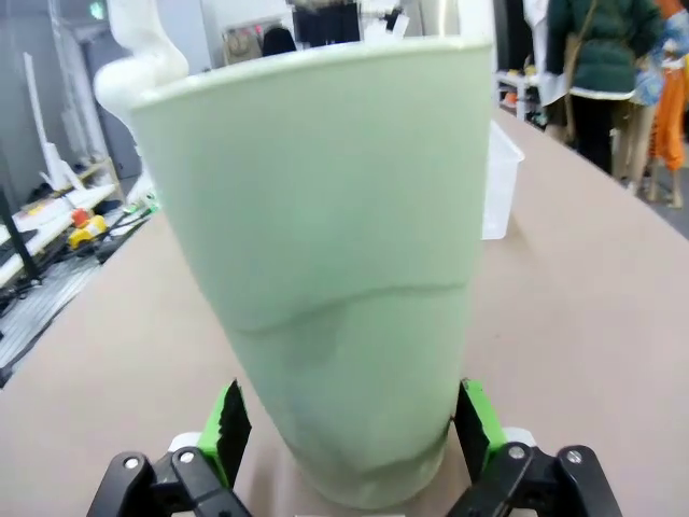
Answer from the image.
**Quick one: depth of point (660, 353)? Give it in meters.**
0.174 m.

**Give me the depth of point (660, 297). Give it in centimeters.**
21.2 cm.

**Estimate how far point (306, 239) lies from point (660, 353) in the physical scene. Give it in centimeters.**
22.6 cm.

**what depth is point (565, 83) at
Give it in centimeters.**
149.5 cm.

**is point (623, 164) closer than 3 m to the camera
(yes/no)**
Yes.

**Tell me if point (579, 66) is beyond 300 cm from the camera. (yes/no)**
No.

